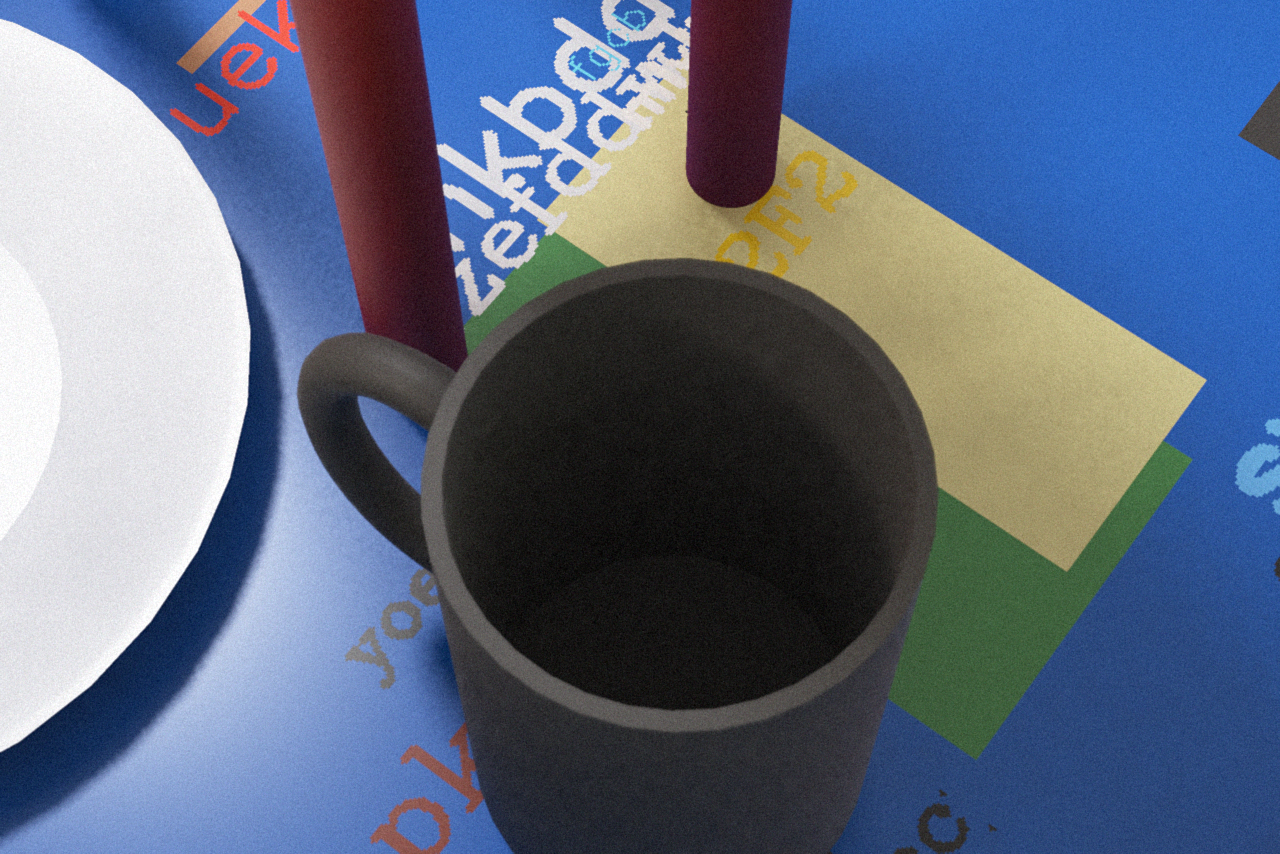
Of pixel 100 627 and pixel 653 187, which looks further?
pixel 653 187

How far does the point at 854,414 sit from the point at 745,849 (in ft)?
0.24

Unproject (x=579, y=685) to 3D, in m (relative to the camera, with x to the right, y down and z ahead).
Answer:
(-0.011, 0.048, 0.434)

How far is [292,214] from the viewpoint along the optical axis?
0.48m

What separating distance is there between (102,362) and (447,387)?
0.13 m

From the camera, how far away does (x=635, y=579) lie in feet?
1.46

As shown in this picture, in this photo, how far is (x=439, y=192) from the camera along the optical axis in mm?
401

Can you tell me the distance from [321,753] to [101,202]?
122 millimetres

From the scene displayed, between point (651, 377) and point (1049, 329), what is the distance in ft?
0.41

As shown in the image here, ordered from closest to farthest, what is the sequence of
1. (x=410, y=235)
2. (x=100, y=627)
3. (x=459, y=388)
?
1. (x=459, y=388)
2. (x=410, y=235)
3. (x=100, y=627)

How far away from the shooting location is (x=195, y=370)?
45.1 centimetres

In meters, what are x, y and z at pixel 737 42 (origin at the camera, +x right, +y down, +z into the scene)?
(0.018, -0.071, 0.430)

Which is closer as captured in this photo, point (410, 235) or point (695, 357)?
point (695, 357)

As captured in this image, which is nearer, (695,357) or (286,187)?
(695,357)

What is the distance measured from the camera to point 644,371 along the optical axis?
375 millimetres

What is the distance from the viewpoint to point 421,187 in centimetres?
39.2

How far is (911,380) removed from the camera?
18.35 inches

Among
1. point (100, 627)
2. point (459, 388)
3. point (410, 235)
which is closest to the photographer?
point (459, 388)

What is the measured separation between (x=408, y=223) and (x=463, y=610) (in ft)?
0.32

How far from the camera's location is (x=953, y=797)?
1.409 feet

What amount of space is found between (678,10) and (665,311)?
164mm

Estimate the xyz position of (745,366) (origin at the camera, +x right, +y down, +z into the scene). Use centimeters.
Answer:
(1.7, -1.0, 36.9)

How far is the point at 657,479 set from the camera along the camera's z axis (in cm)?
41.3
